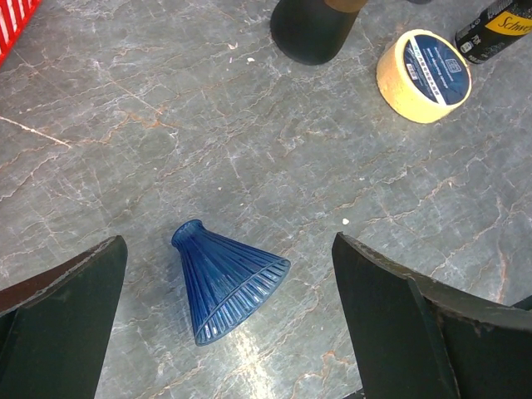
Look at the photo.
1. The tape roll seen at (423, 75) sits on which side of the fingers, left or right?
Right
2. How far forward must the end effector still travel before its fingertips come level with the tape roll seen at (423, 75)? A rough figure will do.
Around 0.29 meters
